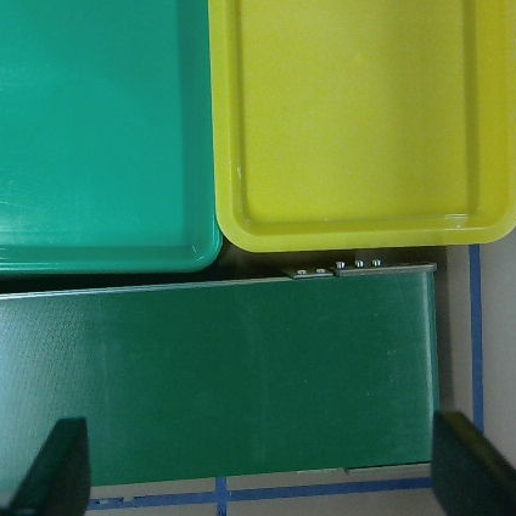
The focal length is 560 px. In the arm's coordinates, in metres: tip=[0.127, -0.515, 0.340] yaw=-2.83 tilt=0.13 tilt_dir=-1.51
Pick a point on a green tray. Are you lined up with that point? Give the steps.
Green tray: pixel (63, 123)
Where the gripper would land: (220, 311)
Offset right in the image ≈ -0.131 m
Offset up in the image ≈ 0.160 m
Image right, in the arm's axes = (cos(yaw), sin(yaw)) = (cos(-2.83), sin(-2.83)) = (-0.952, -0.307)
Image up, in the arm's axes = (-sin(yaw), cos(yaw)) = (0.307, -0.952)
Move = offset right × image right + offset up × image up = -0.131 × (-0.952, -0.307) + 0.160 × (0.307, -0.952) = (0.174, -0.112) m
Goal = tip + move = (0.127, -0.515) + (0.174, -0.112) = (0.301, -0.627) m
Distance to move = √(0.174² + (-0.112)²) = 0.207 m
Lined up (within 0.02 m)? 0.207 ≥ 0.02, so no
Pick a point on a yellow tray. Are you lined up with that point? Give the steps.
Yellow tray: pixel (366, 74)
Where the gripper would land: (220, 311)
Offset right in the image ≈ 0.137 m
Offset up in the image ≈ 0.201 m
Image right, in the arm's axes = (cos(yaw), sin(yaw)) = (cos(-2.83), sin(-2.83)) = (-0.952, -0.307)
Image up, in the arm's axes = (-sin(yaw), cos(yaw)) = (0.307, -0.952)
Move = offset right × image right + offset up × image up = 0.137 × (-0.952, -0.307) + 0.201 × (0.307, -0.952) = (-0.069, -0.233) m
Goal = tip + move = (0.127, -0.515) + (-0.069, -0.233) = (0.058, -0.748) m
Distance to move = √((-0.069)² + (-0.233)²) = 0.243 m
Lined up (within 0.02 m)? 0.243 ≥ 0.02, so no
